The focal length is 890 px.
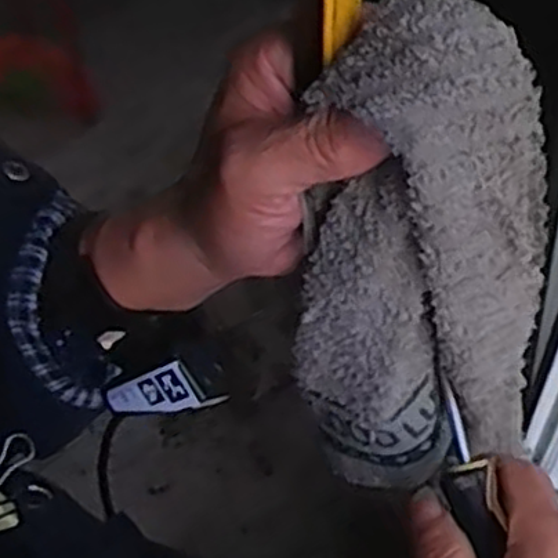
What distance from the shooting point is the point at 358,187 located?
303 millimetres

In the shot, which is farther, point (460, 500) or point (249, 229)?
point (460, 500)

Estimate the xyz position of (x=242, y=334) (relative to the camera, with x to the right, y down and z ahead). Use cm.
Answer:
(-6.5, 9.9, 160.0)

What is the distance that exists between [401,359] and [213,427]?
4.144ft

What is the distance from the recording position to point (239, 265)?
1.176ft

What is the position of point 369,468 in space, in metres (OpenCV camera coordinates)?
(0.044, 0.091, 0.431)

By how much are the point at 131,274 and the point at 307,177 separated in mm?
111

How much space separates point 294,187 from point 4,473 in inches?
5.94

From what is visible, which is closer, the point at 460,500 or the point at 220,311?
the point at 460,500

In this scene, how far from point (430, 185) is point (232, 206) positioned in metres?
0.079

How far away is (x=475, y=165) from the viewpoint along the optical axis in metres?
0.282

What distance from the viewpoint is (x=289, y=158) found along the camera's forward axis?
0.985 ft

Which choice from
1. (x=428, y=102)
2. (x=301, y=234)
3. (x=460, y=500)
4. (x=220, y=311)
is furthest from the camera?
(x=220, y=311)

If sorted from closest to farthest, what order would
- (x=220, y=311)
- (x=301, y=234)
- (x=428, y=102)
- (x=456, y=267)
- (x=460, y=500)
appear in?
(x=428, y=102), (x=456, y=267), (x=301, y=234), (x=460, y=500), (x=220, y=311)

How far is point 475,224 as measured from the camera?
0.300 metres

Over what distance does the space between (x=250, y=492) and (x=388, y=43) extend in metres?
1.354

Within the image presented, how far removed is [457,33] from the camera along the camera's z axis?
0.264m

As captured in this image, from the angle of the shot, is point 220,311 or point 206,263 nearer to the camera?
point 206,263

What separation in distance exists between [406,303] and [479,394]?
0.083m

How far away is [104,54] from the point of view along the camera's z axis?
7.745ft

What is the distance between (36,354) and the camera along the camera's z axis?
39.6 centimetres

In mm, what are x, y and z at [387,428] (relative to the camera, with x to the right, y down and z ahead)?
(48, 66, 392)

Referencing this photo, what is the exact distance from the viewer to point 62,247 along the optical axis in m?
0.406
